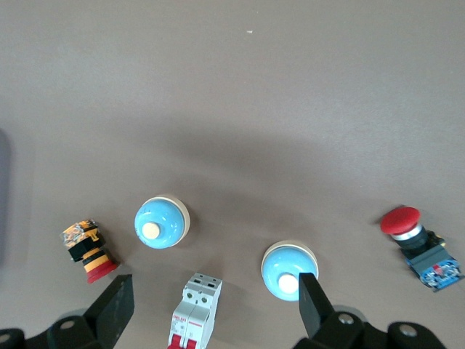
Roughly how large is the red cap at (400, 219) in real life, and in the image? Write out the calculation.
Real size ~ 3.5 cm
Endpoints: (381, 221), (419, 218)
Size in pixels = sqrt((419 - 381)**2 + (221 - 218)**2) = 38 px
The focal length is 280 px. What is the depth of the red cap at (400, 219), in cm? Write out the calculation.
Depth = focal length * real size / size in pixels = 280 * 3.5 / 38 = 25.8 cm
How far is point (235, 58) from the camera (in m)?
0.310
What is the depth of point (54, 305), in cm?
41.3
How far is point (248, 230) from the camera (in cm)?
33.2
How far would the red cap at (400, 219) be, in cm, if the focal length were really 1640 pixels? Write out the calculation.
Depth = focal length * real size / size in pixels = 1640 * 3.5 / 38 = 151.1 cm
